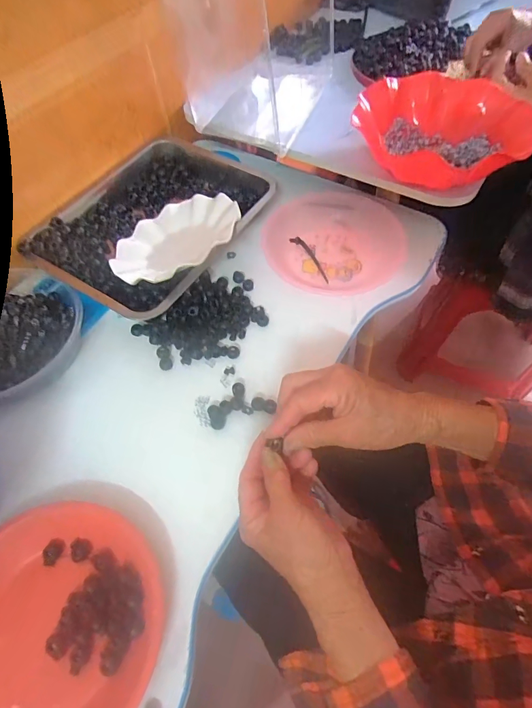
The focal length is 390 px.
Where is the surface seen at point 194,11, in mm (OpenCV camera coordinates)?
(-101, -484, 547)

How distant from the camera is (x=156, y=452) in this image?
1.386 feet

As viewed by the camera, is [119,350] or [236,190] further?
[236,190]

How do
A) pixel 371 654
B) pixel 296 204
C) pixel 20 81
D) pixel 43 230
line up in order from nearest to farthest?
pixel 371 654 → pixel 20 81 → pixel 43 230 → pixel 296 204

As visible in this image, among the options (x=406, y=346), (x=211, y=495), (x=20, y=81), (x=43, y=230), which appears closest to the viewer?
(x=211, y=495)

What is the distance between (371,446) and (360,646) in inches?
5.67

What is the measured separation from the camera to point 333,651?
0.284 metres

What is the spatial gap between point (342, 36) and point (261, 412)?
2.579 ft

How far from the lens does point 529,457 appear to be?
330 mm

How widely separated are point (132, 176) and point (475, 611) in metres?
0.684

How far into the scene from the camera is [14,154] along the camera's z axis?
495 mm

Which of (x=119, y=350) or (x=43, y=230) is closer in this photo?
(x=119, y=350)

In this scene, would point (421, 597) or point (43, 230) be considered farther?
point (43, 230)

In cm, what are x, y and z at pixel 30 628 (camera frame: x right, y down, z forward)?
(-20.8, 24.3, 34.2)

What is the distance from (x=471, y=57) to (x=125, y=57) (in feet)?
1.794

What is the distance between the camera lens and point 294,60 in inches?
28.78

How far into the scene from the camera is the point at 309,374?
356mm

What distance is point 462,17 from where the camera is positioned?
82.3 centimetres

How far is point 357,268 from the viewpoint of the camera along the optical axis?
0.541 meters

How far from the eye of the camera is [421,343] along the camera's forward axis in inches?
40.49

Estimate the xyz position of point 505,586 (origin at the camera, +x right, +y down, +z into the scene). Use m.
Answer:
(0.197, 0.191, 0.318)

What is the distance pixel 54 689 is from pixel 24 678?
0.094ft

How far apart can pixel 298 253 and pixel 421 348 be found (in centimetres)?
61.7
